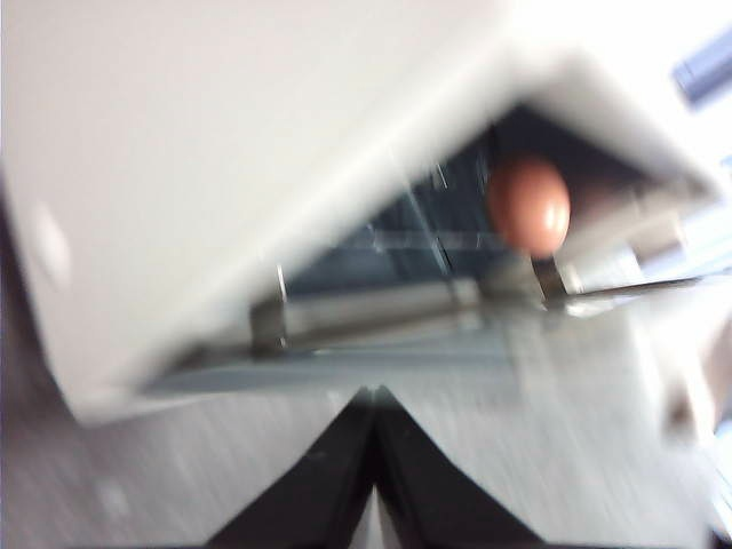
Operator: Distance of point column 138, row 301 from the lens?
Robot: Around 131mm.
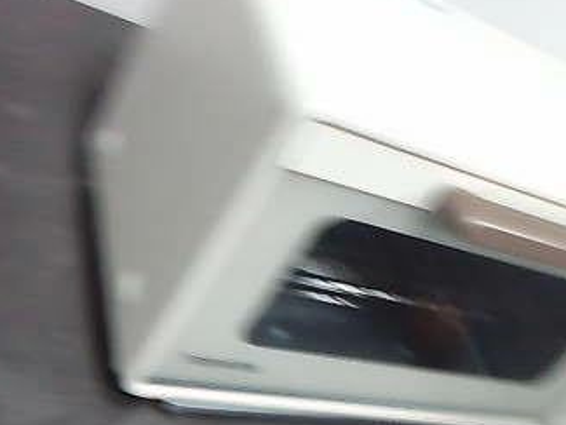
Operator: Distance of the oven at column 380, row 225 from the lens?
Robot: Around 351mm.
